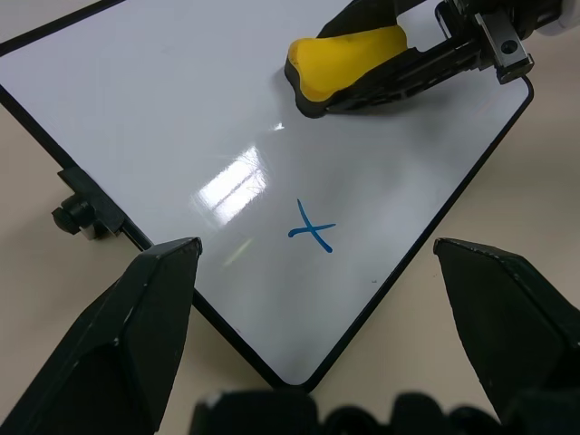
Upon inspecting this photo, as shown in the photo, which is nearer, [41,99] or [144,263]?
[144,263]

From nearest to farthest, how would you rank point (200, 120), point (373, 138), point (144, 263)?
point (144, 263), point (200, 120), point (373, 138)

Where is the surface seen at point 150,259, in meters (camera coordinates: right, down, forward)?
(-0.030, 0.009, 0.077)

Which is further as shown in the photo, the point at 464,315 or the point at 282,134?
the point at 282,134

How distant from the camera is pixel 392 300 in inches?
7.21

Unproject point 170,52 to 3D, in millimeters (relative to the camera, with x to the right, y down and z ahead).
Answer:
(-60, -84, 178)

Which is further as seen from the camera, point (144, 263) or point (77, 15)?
point (77, 15)

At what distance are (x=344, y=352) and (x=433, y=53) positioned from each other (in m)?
0.151

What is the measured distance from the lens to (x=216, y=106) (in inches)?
7.01

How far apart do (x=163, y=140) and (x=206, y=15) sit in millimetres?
78

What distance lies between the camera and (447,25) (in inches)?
7.10

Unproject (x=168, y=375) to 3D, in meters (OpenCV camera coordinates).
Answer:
(-0.027, 0.034, 0.077)

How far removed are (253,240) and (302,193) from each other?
0.036 m

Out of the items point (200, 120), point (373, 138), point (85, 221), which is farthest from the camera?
point (373, 138)

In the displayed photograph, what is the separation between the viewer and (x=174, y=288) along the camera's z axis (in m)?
0.083

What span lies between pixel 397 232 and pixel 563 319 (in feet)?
0.436

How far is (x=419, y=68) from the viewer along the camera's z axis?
17.3 centimetres

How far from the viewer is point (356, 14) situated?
183 mm

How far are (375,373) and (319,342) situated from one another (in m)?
0.029

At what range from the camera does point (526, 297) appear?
6.8cm

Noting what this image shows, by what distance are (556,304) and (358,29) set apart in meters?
0.174

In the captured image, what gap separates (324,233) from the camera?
0.590 ft

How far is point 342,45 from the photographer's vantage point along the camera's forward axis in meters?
0.187
